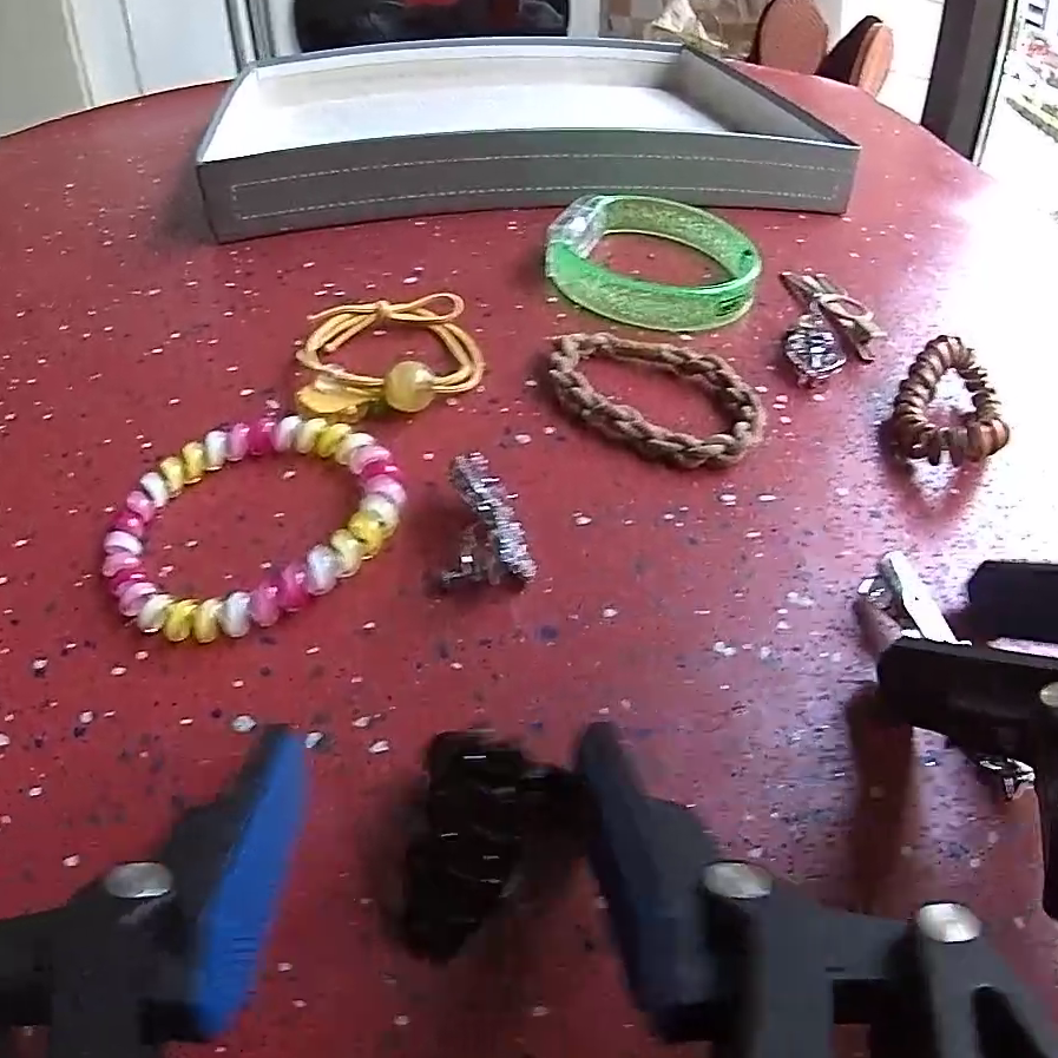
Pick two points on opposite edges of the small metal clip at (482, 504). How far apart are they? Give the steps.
Real size ≈ 2.8 cm
Edge pixels: (480, 455), (486, 583)
Apparent size = √((486 - 480)² + (583 - 455)²) = 128 px
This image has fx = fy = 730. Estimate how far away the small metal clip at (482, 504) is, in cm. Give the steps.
Distance from the camera = focal length × real size / apparent size = 730 × 2.8 / 128 = 16.0 cm
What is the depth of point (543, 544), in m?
0.162
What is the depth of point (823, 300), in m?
0.218
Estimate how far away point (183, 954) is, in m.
0.069
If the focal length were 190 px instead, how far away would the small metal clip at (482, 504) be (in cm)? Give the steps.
Distance from the camera = focal length × real size / apparent size = 190 × 2.8 / 128 = 4.2 cm
